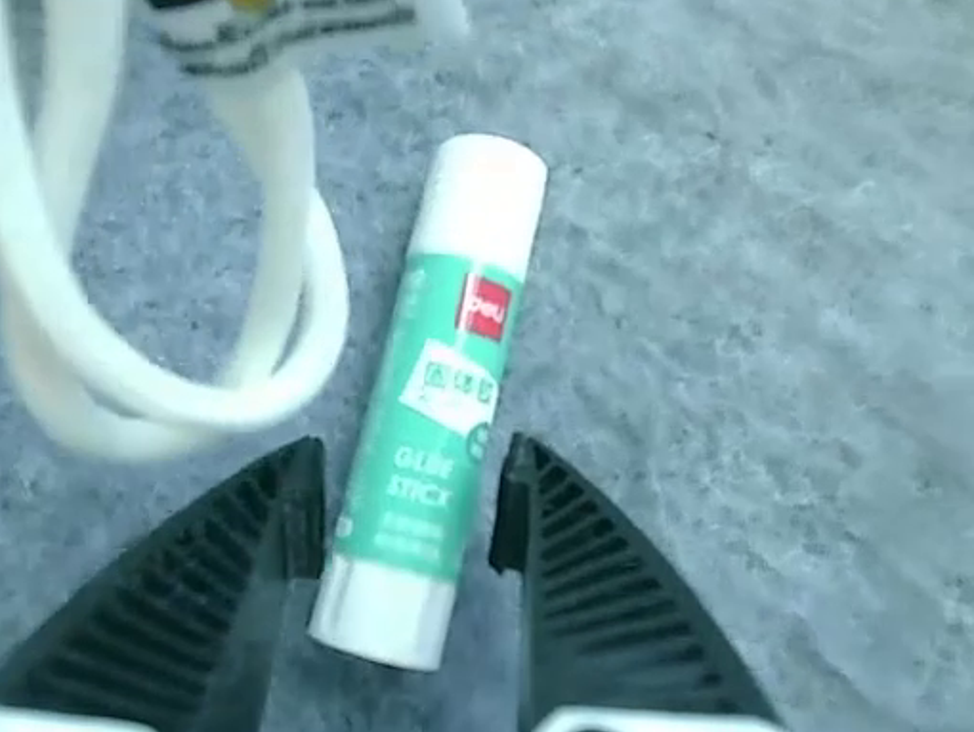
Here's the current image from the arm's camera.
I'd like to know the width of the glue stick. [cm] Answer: approximately 1.9 centimetres
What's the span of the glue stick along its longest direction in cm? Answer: approximately 8.3 centimetres
